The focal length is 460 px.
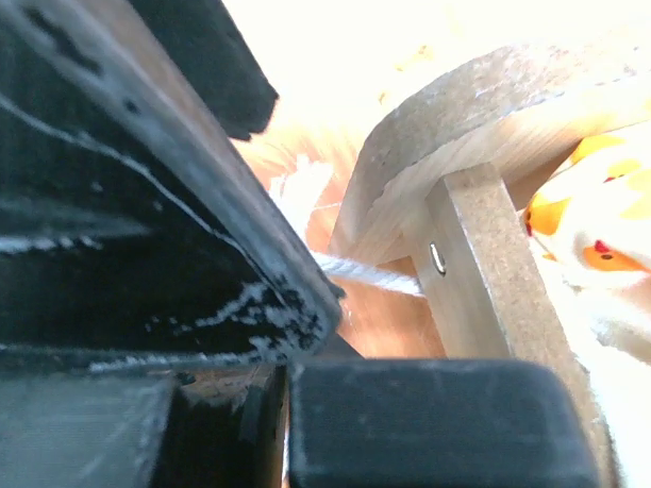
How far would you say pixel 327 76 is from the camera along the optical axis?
0.795 ft

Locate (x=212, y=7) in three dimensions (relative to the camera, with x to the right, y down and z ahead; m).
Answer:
(-0.024, -0.050, 0.095)

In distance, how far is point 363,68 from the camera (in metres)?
0.245

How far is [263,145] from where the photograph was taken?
231 millimetres

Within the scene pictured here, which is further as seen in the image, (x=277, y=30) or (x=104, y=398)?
(x=277, y=30)

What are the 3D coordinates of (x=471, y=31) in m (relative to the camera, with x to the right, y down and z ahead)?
(0.081, -0.119, 0.255)

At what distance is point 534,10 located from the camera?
10.27 inches

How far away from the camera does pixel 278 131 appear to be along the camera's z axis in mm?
233

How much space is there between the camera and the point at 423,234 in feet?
0.402

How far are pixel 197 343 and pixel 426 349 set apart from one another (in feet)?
0.557

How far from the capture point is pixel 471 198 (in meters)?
0.101

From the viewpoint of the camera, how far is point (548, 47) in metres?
0.078

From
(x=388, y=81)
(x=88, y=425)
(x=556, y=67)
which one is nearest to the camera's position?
(x=88, y=425)

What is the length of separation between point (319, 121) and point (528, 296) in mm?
165

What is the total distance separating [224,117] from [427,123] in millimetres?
54

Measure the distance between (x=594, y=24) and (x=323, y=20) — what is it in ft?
0.645

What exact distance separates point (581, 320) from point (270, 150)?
167 mm

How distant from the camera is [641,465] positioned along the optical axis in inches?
3.45

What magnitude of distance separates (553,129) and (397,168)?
1.29 inches

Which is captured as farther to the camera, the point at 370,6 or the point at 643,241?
the point at 370,6

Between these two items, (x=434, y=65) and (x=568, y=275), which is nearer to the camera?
(x=568, y=275)

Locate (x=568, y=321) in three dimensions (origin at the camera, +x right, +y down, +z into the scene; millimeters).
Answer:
(53, 17, 101)

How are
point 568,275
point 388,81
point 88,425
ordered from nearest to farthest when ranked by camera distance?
point 88,425
point 568,275
point 388,81
